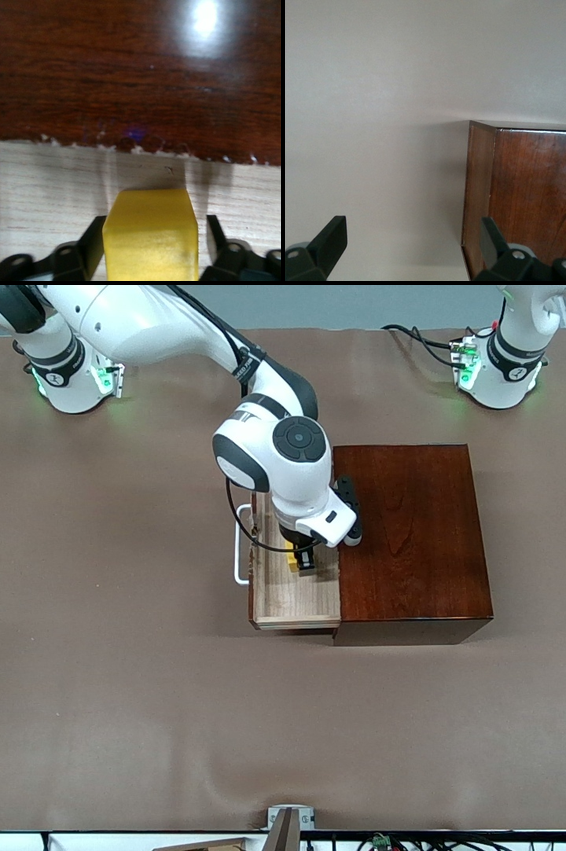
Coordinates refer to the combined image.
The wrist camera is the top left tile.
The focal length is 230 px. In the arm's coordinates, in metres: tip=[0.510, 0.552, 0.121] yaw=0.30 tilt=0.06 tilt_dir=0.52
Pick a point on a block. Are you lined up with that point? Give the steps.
Block: pixel (151, 231)
Spot straight below the gripper: (156, 223)
Gap right in the picture ≈ -0.002 m
Gap up in the picture ≈ 0.021 m, ignoring height (the point only appears below the landing spot because of the viewpoint)
Picture right, in the arm's axes = (cos(yaw), sin(yaw)) = (cos(0.30), sin(0.30)) = (0.955, 0.296)
Picture up, in the arm's axes = (-sin(yaw), cos(yaw)) = (-0.296, 0.955)
Move = gap right × picture right + gap up × picture up = -0.002 × (0.955, 0.296) + 0.021 × (-0.296, 0.955) = (-0.008, 0.019) m
New position = tip + move = (0.510, 0.552) + (-0.008, 0.019) = (0.502, 0.571) m
Length of the move = √((-0.008)² + 0.019²) = 0.021 m
Lined up (within 0.02 m)? 0.021 ≥ 0.02, so no
